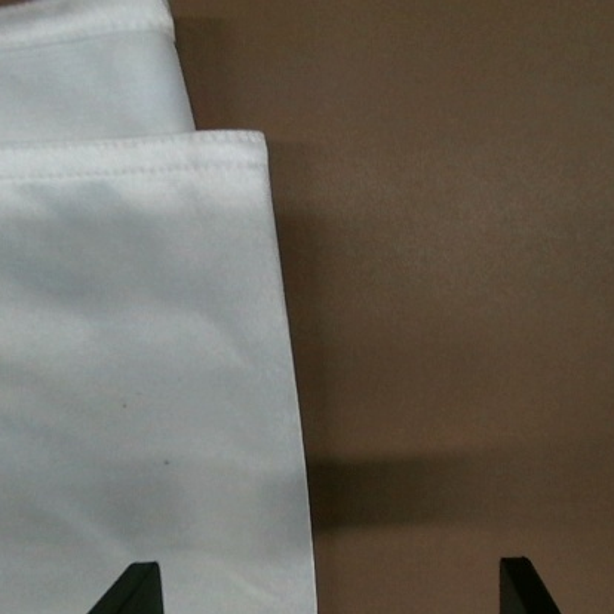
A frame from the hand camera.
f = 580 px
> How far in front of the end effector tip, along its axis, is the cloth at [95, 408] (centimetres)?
roughly 3.5 cm
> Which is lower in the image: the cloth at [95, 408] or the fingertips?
the fingertips
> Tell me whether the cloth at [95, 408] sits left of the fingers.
yes
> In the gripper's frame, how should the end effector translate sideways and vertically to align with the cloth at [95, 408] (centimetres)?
8.2 cm left, then 3.9 cm up
